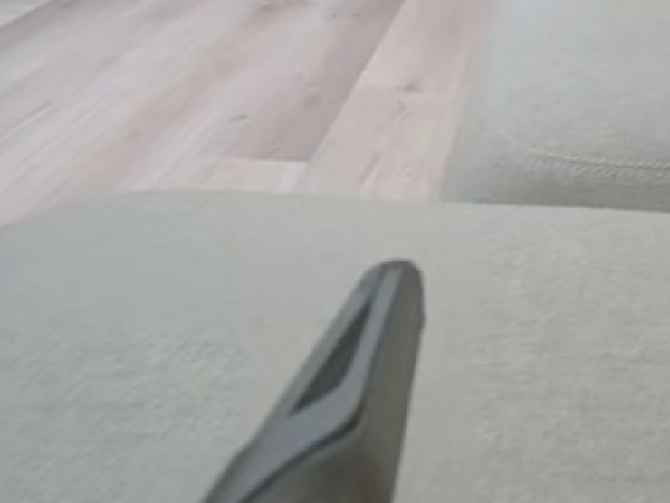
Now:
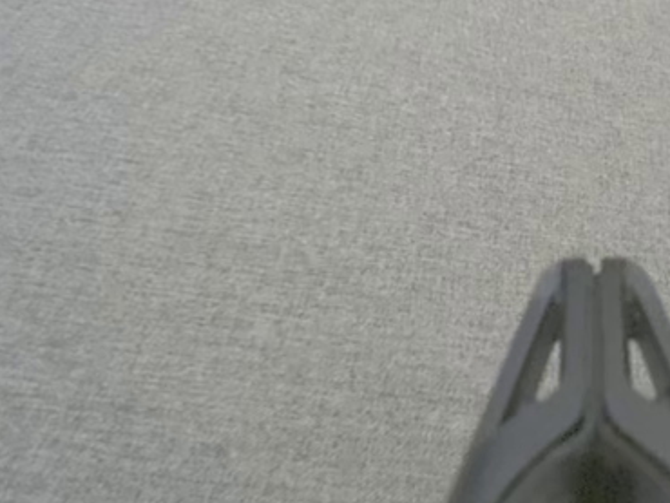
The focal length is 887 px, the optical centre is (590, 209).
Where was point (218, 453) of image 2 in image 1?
out of view
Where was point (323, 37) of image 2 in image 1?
[426, 450]
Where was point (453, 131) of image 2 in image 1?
out of view
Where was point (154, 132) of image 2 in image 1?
out of view
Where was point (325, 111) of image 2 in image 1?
out of view
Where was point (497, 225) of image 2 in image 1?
out of view
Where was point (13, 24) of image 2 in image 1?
[139, 489]
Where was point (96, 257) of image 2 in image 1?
out of view
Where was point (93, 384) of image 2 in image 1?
out of view
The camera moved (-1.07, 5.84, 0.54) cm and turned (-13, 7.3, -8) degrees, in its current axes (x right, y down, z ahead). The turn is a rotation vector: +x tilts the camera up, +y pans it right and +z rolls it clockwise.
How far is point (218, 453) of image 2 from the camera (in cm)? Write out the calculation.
Same point in image 1: out of view, so can't triangulate
Depth by eye ≈ 18.0 cm
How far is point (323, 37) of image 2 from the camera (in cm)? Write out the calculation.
Same point in image 1: (426, 450)
Lens distortion: small
Without the rotation = (426, 450) rotated by (13, -7.3, 8) degrees = (294, 215)
Parallax in y = 215 - 37 = 178 px
Pixels from centre = 215 - 209 = 6 px
Depth = (focal length · move down - pixels from centre · move ahead) / parallax = (887 · 5.84 - 6 · 0.54) / 178 = (5180.08 - 3.24) / 178 = 5176.84 / 178 = 29.1 cm
